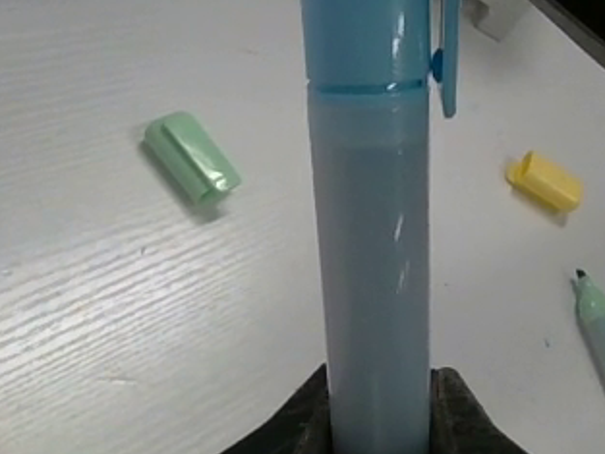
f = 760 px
Query: Depth estimate for the yellow cap at (544, 180), please. [metres] Number only.
Result: 0.422
Query: Give me the depth of the green cap at (192, 155). [metres] Number only.
Result: 0.334
Query: How far do you reckon the green cap at (192, 155) is from the yellow cap at (544, 180), in metres? Number only.
Result: 0.203
Query: Checking: how far is point (375, 255) from my camera right now, in metres? Number only.
Result: 0.097
Query: Give the 3D distance separating point (254, 192) and point (72, 292). [metres] Number only.
Result: 0.095
Query: distance camera point (171, 255)
[metres] Number only.
Result: 0.325
Query: What's the depth to point (72, 292), in metres? Number only.
Result: 0.301
